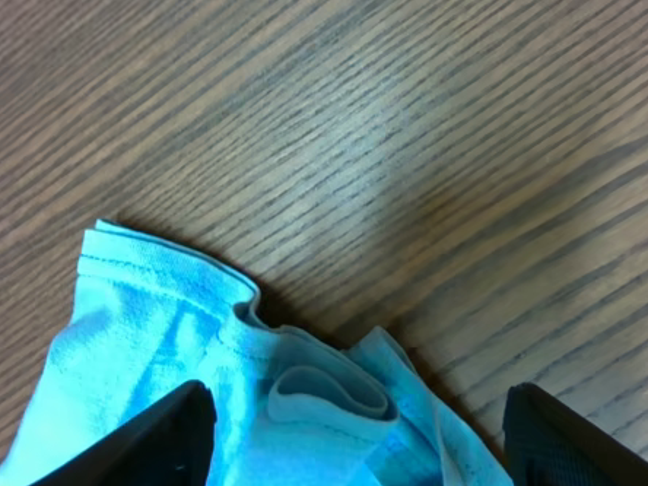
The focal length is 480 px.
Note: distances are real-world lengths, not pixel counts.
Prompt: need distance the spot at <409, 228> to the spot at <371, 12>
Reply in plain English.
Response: From the spot at <409, 228> to the spot at <371, 12> it is 7.2 centimetres.

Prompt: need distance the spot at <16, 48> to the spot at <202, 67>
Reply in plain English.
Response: From the spot at <16, 48> to the spot at <202, 67> it is 7.2 centimetres.

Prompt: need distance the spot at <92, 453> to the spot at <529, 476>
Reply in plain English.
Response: From the spot at <92, 453> to the spot at <529, 476> it is 7.1 centimetres.

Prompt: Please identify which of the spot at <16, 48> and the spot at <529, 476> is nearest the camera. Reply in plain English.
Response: Of the spot at <16, 48> and the spot at <529, 476>, the lower depth value goes to the spot at <529, 476>.

